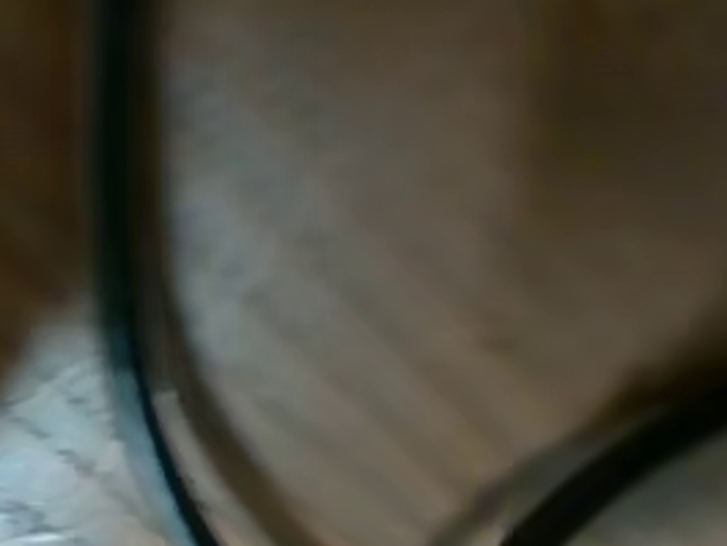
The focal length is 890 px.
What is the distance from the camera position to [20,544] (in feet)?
0.32

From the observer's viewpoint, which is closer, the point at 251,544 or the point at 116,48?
the point at 116,48

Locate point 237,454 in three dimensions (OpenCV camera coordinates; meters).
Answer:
(-0.013, 0.019, 0.093)

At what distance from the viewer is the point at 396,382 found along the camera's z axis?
3.54 inches

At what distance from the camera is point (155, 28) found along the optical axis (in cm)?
6.9

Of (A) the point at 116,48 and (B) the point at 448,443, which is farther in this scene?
(B) the point at 448,443

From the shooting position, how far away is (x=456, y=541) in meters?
0.10

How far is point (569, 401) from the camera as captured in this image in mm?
93

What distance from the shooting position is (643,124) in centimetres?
7.8

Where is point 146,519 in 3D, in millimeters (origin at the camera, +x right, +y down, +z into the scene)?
(-25, 28, 98)

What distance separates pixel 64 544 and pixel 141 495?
0.044ft

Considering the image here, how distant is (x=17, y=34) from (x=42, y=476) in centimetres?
4.9

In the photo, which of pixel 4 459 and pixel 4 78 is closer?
pixel 4 78

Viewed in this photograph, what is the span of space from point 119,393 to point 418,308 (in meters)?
0.03

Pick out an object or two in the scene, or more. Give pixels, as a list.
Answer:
- black cable (141, 401)

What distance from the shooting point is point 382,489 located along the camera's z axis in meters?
0.10

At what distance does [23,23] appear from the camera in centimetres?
6.8
